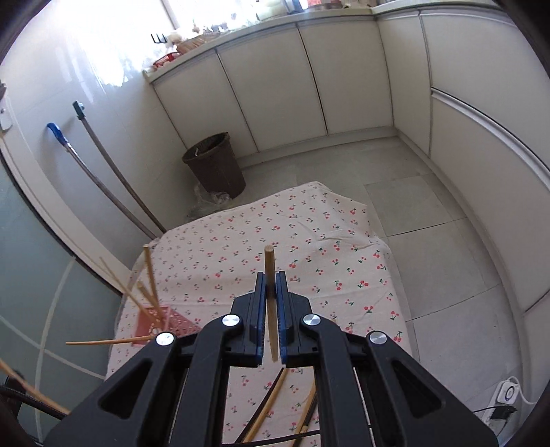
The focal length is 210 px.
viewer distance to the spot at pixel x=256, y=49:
72 centimeters
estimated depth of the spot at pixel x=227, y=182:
99 centimeters
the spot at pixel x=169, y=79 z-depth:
81 centimeters
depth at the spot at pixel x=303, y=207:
46 centimeters
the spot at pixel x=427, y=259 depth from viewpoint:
52 centimeters
